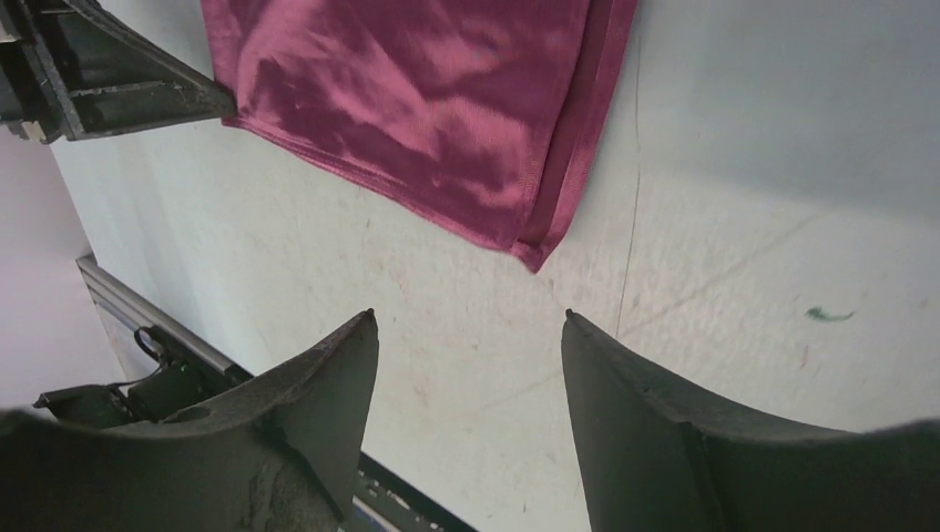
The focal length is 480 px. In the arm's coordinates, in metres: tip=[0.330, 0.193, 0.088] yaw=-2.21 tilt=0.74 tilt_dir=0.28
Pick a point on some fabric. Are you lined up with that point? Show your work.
Fabric: at (436, 96)
Where the gripper would land if lowered straight down: (573, 240)
Offset right in the image ≈ -0.069 m
Offset up in the image ≈ 0.053 m
Image right, in the arm's axes = (cos(yaw), sin(yaw)) = (cos(-2.21), sin(-2.21)) = (-0.597, -0.803)
Image up, in the arm's axes = (-sin(yaw), cos(yaw)) = (0.803, -0.597)
Move = offset right × image right + offset up × image up = -0.069 × (-0.597, -0.803) + 0.053 × (0.803, -0.597) = (0.084, 0.024) m
New position = tip + move = (0.330, 0.193) + (0.084, 0.024) = (0.414, 0.217) m
Distance to move = √(0.084² + 0.024²) = 0.087 m
Lined up (within 0.02 m)? 0.087 ≥ 0.02, so no
